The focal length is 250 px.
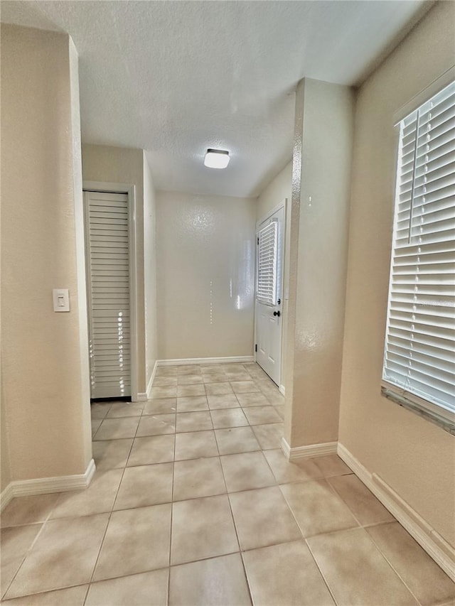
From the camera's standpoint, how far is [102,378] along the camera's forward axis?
102 inches

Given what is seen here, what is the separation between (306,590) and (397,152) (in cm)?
208

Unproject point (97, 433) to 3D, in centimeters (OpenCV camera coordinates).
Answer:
(-108, 108, 208)

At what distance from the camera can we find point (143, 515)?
4.38 ft

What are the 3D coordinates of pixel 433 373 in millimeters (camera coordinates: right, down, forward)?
(949, 325, 1157)

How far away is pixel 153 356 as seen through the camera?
10.6 ft

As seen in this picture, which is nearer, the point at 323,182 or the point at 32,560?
the point at 32,560

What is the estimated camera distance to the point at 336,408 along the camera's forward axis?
1.82m

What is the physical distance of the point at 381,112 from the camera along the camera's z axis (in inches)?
57.3

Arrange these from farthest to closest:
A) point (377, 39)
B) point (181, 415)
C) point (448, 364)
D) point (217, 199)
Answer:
point (217, 199), point (181, 415), point (377, 39), point (448, 364)

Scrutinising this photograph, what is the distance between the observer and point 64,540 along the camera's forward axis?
1197 mm

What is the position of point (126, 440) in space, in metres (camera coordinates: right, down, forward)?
(-0.80, 1.09, 1.99)

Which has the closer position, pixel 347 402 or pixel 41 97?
pixel 41 97

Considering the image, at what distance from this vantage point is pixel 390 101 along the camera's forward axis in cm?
139

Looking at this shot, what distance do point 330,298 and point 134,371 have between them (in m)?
2.01

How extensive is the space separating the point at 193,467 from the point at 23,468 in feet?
3.26

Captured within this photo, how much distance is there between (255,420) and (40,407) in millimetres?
1639

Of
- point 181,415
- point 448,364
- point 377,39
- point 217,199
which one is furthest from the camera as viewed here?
point 217,199

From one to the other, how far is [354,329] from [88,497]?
1.92 meters

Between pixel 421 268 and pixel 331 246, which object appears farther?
pixel 331 246

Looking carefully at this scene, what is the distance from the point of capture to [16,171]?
1.32m

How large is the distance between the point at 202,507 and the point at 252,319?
2673 mm

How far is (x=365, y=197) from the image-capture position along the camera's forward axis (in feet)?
5.16
